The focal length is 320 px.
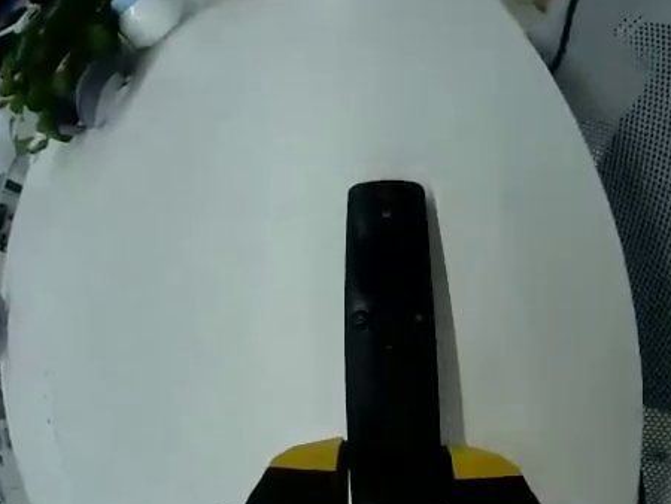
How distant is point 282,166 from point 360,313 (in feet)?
0.37

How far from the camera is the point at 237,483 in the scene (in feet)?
0.48

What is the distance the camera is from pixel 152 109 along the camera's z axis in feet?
0.92

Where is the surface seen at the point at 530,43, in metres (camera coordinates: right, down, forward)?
(0.130, -0.159, 0.160)

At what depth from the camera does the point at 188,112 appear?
24.8cm

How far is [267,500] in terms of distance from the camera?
6.2 cm

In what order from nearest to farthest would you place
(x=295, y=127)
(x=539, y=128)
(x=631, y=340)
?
(x=631, y=340)
(x=539, y=128)
(x=295, y=127)

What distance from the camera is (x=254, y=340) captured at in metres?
0.16

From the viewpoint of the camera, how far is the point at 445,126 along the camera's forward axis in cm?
16.1

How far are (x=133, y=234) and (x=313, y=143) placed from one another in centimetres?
17.0

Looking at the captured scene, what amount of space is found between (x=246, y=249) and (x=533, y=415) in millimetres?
175

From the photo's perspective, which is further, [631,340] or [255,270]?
[255,270]

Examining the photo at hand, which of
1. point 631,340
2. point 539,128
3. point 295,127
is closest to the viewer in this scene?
point 631,340

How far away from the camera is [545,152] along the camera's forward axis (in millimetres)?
138

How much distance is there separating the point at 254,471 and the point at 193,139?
24.2 centimetres

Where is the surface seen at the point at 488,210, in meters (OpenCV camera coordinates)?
(0.074, -0.022, 0.141)

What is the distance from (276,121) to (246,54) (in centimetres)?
11.7

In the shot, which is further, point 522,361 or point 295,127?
point 295,127

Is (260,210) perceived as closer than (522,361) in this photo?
No

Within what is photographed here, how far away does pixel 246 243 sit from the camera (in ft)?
0.59

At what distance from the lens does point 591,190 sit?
0.405 feet

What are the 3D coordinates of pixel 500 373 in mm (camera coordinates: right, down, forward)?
(73, 54, 119)

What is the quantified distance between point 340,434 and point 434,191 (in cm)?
13.1
